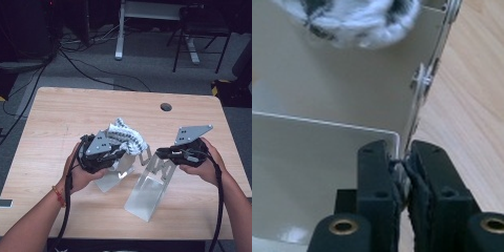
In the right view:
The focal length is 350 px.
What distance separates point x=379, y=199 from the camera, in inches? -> 3 inches.
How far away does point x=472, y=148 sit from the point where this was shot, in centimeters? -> 29 centimeters.
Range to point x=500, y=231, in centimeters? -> 7 centimeters.
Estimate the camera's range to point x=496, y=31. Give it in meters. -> 0.38 meters.
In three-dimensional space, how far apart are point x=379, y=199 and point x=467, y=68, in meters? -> 0.29 meters.
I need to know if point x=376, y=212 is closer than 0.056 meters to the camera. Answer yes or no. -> No.
